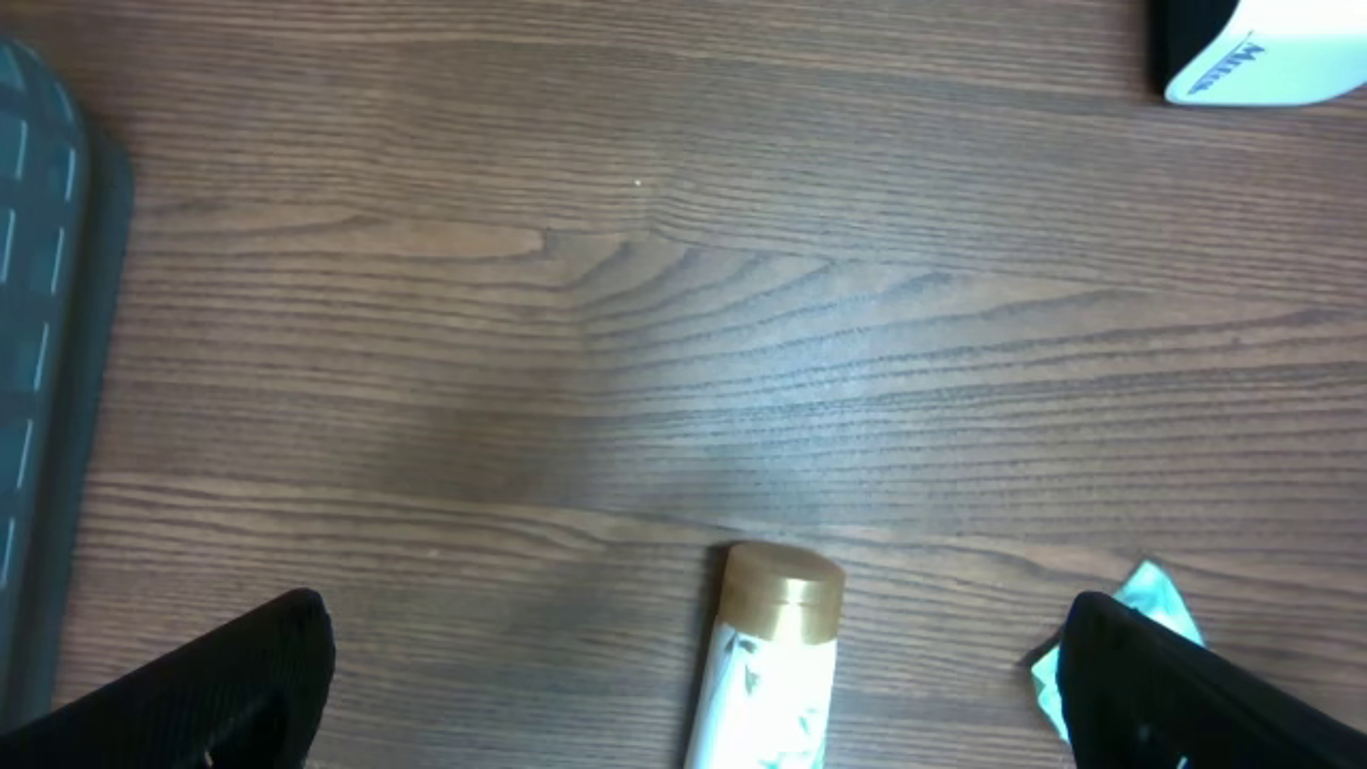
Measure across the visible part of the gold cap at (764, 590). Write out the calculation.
True size ≈ 4.6 cm
Edge pixels: (722, 584), (840, 602)
Size in the image = √((840 − 722)² + (602 − 584)²) = 119 px
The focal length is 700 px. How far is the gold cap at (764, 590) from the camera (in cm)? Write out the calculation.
Distance from the camera = focal length × true size ÷ size in the image = 700 × 4.6 ÷ 119 = 27.1 cm
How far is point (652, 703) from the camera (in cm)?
30.0
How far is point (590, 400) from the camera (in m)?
0.307
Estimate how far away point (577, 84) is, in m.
0.316
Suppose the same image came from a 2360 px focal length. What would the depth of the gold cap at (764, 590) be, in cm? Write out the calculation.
Distance from the camera = focal length × true size ÷ size in the image = 2360 × 4.6 ÷ 119 = 91.2 cm
